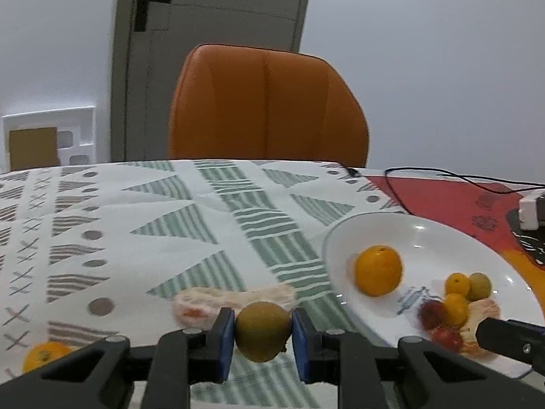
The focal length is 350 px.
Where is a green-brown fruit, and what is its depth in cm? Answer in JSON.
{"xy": [262, 336], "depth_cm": 13.3}
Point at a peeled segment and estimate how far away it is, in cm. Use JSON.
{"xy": [203, 309], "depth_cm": 22.2}
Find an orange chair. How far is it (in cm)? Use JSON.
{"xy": [269, 106], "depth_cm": 76.1}
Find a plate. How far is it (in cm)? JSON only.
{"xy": [364, 229], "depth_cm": 31.5}
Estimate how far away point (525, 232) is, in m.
0.485
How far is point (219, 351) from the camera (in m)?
0.101
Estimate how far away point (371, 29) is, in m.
1.119
